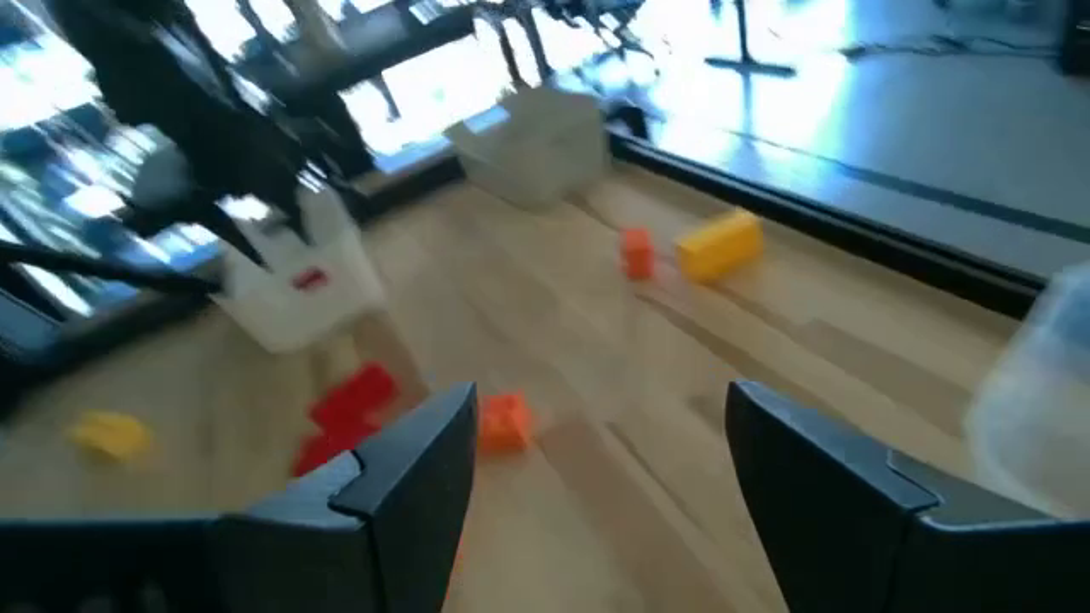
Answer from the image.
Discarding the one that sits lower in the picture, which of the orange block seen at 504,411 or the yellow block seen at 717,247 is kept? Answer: The yellow block.
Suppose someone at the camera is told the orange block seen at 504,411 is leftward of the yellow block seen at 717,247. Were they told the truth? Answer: Yes.
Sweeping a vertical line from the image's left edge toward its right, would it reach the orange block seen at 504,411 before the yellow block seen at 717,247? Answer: Yes.
